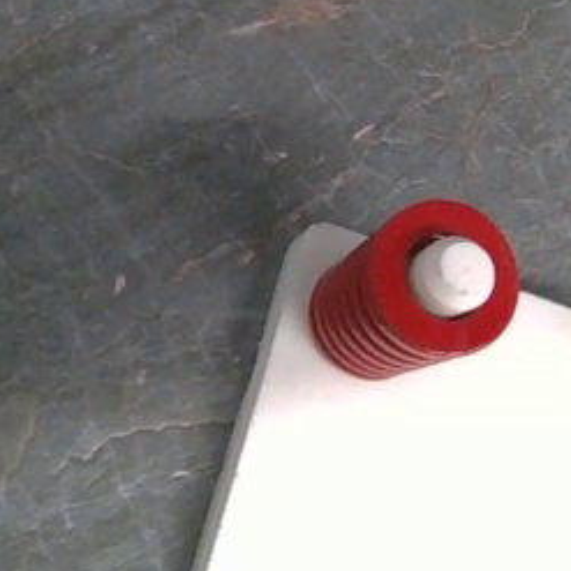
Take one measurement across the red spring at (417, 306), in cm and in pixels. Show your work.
Physical size ~ 2.8 cm
Edges: (389, 221), (436, 361)
Size in the image = sqrt((436 - 389)**2 + (361 - 221)**2) = 148 px
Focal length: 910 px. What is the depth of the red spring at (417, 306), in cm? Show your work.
Depth = focal length * physical size / size in the image = 910 * 2.8 / 148 = 17.2 cm
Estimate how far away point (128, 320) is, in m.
0.224
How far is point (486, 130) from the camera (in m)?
0.258
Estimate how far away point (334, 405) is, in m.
0.212
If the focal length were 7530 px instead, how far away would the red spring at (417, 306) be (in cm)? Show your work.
Depth = focal length * physical size / size in the image = 7530 * 2.8 / 148 = 142.5 cm
